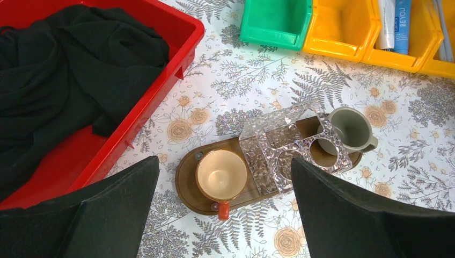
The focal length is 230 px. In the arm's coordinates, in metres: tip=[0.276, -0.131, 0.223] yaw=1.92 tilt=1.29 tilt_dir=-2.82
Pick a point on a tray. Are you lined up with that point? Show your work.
Tray: at (196, 201)
Where the gripper would land if lowered straight down: (214, 193)
Offset right in the picture: about -0.021 m
Offset up in the picture: about -0.003 m
Picture right, in the arm's axes = (cos(yaw), sin(yaw)) = (cos(1.92), sin(1.92)) = (-0.342, 0.940)
Picture up, in the arm's axes = (-sin(yaw), cos(yaw)) = (-0.940, -0.342)
Move = offset right * picture right + offset up * picture up = -0.021 * (-0.342, 0.940) + (-0.003) * (-0.940, -0.342) = (0.010, -0.019) m
New position = tip + move = (0.276, -0.131) + (0.010, -0.019) = (0.286, -0.150) m
Distance to move = sqrt(0.010^2 + (-0.019)^2) = 0.021 m
Lined up (within 0.02 m)? 0.021 >= 0.02, so no
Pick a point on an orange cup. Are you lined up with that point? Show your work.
Orange cup: at (221, 170)
Where the gripper would land if lowered straight down: (214, 193)
Offset right in the picture: about 0.008 m
Offset up in the picture: about 0.029 m
Picture right, in the arm's axes = (cos(yaw), sin(yaw)) = (cos(1.92), sin(1.92)) = (-0.342, 0.940)
Picture up, in the arm's axes = (-sin(yaw), cos(yaw)) = (-0.940, -0.342)
Move = offset right * picture right + offset up * picture up = 0.008 * (-0.342, 0.940) + 0.029 * (-0.940, -0.342) = (-0.030, -0.002) m
New position = tip + move = (0.276, -0.131) + (-0.030, -0.002) = (0.246, -0.133) m
Distance to move = sqrt((-0.030)^2 + (-0.002)^2) = 0.030 m
Lined up (within 0.02 m)? 0.030 >= 0.02, so no
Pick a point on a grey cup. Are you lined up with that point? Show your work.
Grey cup: at (351, 124)
Where the gripper would land if lowered straight down: (214, 193)
Offset right in the picture: about 0.211 m
Offset up in the picture: about 0.111 m
Picture right, in the arm's axes = (cos(yaw), sin(yaw)) = (cos(1.92), sin(1.92)) = (-0.342, 0.940)
Picture up, in the arm's axes = (-sin(yaw), cos(yaw)) = (-0.940, -0.342)
Move = offset right * picture right + offset up * picture up = 0.211 * (-0.342, 0.940) + 0.111 * (-0.940, -0.342) = (-0.177, 0.160) m
New position = tip + move = (0.276, -0.131) + (-0.177, 0.160) = (0.099, 0.029) m
Distance to move = sqrt((-0.177)^2 + 0.160^2) = 0.239 m
Lined up (within 0.02 m)? 0.239 >= 0.02, so no
